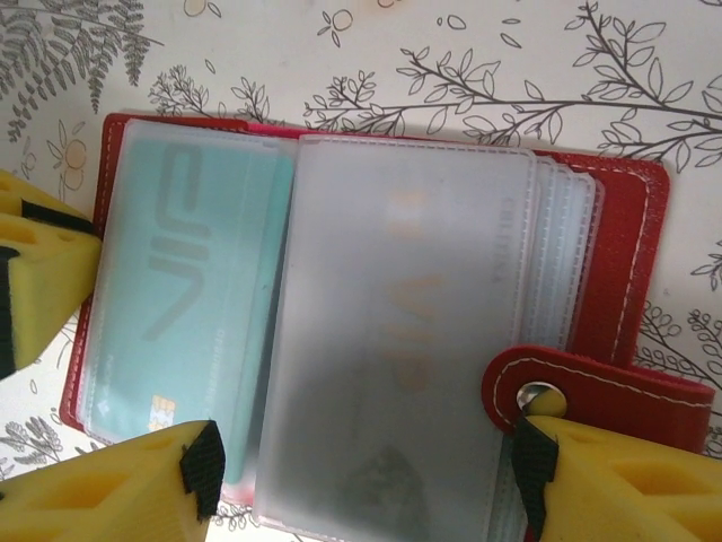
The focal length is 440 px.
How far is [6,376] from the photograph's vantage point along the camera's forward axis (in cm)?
11.5

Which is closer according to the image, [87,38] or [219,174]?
[219,174]

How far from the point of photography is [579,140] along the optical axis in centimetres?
9.5

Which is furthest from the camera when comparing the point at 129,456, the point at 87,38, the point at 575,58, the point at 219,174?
the point at 87,38

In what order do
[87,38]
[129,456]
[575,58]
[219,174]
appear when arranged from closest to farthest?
[129,456]
[575,58]
[219,174]
[87,38]

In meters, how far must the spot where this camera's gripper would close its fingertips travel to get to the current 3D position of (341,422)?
0.01

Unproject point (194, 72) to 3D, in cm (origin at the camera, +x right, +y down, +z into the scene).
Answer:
(-5.2, -6.1, 13.4)

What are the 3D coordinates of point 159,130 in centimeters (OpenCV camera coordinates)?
(-5.9, -4.0, 12.5)

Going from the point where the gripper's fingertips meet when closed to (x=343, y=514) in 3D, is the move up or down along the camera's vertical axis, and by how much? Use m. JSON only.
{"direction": "down", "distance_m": 0.022}

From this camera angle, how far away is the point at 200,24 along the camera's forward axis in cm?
13.3

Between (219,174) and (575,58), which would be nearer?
(575,58)

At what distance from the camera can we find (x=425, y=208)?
97 millimetres

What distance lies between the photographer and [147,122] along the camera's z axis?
130 mm

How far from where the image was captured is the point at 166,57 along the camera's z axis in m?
0.14

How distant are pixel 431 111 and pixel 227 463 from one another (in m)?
0.10

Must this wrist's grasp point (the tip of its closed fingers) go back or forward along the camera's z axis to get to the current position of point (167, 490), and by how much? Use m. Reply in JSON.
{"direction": "back", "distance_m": 0.025}

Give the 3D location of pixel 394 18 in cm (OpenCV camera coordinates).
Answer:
(0.8, -6.4, 11.1)

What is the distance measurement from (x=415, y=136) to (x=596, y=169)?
41mm

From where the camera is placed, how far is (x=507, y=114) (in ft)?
0.33

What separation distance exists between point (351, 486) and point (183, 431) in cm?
4.2

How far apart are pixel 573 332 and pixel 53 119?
7.17 inches

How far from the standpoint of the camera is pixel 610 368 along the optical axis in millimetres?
81

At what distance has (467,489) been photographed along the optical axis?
0.306 feet

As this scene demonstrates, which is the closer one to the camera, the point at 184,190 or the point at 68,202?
the point at 184,190

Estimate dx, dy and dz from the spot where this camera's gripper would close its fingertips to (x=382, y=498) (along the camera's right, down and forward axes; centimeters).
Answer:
(0.3, 1.7, 0.7)

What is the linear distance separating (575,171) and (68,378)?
0.17 m

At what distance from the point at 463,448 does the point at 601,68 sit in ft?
0.28
